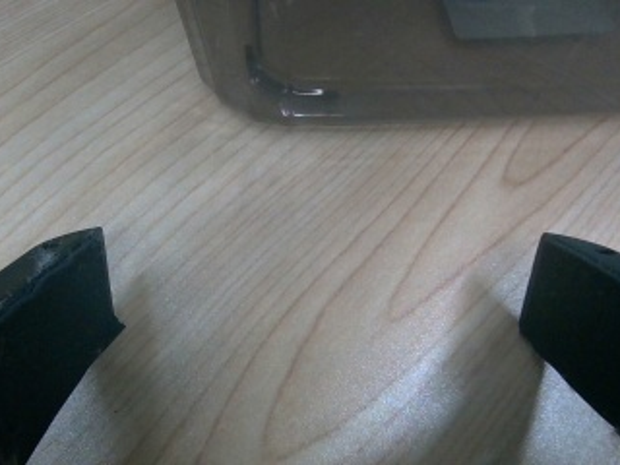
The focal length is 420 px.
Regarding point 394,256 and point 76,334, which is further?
point 394,256

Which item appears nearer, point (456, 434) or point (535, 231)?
point (456, 434)

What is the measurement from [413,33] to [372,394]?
111 millimetres

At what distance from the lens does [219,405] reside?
0.089m

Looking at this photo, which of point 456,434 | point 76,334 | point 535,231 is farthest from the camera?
point 535,231

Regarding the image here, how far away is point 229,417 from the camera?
8.8 centimetres

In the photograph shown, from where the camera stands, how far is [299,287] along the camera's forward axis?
0.333 feet

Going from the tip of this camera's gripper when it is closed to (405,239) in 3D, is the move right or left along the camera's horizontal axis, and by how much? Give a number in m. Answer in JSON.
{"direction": "right", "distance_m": 0.024}

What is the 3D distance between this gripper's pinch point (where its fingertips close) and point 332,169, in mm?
25

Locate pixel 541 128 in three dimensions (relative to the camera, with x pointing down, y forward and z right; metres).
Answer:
(-0.030, 0.128, 0.067)

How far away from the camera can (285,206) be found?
0.361ft

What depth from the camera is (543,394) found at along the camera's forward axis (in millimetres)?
96

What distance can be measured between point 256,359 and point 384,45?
10.3 centimetres

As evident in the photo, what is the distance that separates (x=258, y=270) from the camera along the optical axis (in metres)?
0.102

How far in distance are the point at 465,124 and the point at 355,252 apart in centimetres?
5.3

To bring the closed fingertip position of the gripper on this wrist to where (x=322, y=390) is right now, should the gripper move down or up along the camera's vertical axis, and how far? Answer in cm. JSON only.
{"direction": "down", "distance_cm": 2.7}

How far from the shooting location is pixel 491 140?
125mm

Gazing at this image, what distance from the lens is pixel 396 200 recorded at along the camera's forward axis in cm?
11.4

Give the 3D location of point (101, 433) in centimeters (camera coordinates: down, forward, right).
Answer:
(4.2, 8.5, -4.4)

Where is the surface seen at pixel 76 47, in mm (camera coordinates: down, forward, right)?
(-58, 126, -74)

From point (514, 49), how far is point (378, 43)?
1.70 inches

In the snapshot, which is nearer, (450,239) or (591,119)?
(450,239)

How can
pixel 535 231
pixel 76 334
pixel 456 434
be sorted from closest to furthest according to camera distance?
pixel 76 334 → pixel 456 434 → pixel 535 231

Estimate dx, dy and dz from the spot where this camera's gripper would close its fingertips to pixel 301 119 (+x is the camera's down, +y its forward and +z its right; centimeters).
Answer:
(-4.0, 0.6, -0.3)

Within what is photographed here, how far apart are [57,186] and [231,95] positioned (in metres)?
0.054

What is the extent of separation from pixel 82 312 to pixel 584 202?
0.125m

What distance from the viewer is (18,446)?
5.7cm
